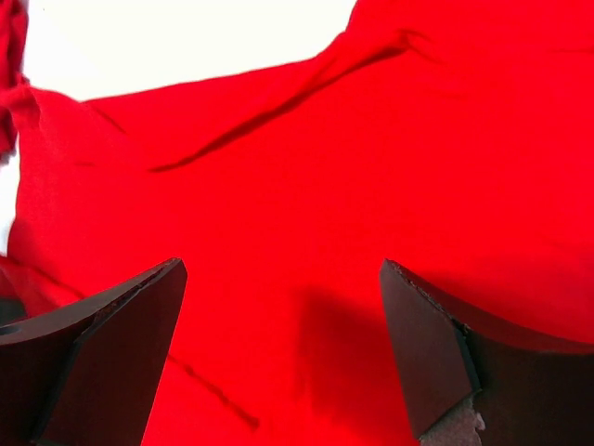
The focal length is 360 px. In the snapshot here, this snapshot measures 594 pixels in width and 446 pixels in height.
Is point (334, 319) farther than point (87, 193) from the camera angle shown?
No

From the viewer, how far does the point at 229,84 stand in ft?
0.883

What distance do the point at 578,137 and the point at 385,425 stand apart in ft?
0.594

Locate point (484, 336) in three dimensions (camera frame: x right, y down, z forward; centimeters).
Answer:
(3.8, 2.2, 7.3)

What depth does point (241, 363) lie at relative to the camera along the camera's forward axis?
254 millimetres

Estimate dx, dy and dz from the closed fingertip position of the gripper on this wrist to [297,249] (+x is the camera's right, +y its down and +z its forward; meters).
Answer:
(0.006, -0.003, 0.089)

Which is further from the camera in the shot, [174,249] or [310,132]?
[174,249]

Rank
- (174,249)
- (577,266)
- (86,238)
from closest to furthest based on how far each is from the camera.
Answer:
(577,266) < (174,249) < (86,238)

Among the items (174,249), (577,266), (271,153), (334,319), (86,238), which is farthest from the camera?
(86,238)

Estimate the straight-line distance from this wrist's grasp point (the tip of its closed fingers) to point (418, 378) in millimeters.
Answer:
66

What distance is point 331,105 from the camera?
0.231m

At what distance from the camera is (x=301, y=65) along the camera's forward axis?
239 mm

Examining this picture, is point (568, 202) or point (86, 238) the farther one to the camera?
point (86, 238)

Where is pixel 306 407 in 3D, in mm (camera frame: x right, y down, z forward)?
(6, 114, 230)

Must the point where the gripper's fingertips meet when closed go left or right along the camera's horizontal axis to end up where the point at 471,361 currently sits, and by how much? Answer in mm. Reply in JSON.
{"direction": "right", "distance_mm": 42}

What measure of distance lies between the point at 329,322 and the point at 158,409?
0.560 feet

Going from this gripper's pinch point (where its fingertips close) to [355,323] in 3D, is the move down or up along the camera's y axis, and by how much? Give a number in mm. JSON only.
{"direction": "down", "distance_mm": 41}

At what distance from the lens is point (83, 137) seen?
0.343 m

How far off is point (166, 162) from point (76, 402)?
0.805ft

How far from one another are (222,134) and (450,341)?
22.9 cm

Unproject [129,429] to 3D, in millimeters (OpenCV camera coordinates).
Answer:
(-47, 57, 102)

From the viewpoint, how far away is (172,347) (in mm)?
286

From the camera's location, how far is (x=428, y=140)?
0.668 ft

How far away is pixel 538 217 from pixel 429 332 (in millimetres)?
121

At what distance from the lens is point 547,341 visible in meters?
0.071

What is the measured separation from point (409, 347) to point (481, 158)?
12.4 centimetres

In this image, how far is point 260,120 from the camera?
0.257 meters
